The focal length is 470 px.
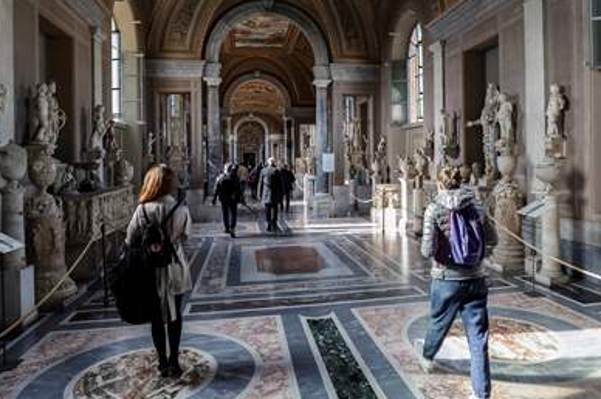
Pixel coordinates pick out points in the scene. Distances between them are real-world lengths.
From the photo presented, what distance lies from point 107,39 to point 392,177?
981cm

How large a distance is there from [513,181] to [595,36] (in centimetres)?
272

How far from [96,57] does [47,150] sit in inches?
166

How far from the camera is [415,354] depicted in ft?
14.7

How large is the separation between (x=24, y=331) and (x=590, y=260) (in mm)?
7461

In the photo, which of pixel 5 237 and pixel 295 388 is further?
pixel 5 237

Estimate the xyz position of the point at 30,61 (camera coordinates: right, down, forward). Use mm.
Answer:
(-4151, -2158, 7370)

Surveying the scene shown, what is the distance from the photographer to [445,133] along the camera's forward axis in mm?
11433

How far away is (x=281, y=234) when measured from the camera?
469 inches

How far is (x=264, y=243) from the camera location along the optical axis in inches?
424

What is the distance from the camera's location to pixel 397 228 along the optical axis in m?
12.2

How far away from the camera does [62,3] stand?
27.6 feet

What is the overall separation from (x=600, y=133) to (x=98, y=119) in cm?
895

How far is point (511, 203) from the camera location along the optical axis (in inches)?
310

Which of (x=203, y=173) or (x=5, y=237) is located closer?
(x=5, y=237)

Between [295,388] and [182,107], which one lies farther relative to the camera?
[182,107]

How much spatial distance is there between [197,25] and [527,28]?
11281mm

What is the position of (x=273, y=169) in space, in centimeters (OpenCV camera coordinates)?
(-65, -77, 1172)

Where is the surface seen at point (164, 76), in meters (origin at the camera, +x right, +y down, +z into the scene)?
(-4.52, -4.16, 15.79)

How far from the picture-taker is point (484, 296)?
3.36 meters

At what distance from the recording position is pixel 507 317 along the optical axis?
214 inches

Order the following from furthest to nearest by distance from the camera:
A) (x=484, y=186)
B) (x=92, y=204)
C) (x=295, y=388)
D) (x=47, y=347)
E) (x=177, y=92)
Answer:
(x=177, y=92), (x=484, y=186), (x=92, y=204), (x=47, y=347), (x=295, y=388)

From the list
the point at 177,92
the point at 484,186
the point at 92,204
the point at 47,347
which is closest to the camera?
the point at 47,347
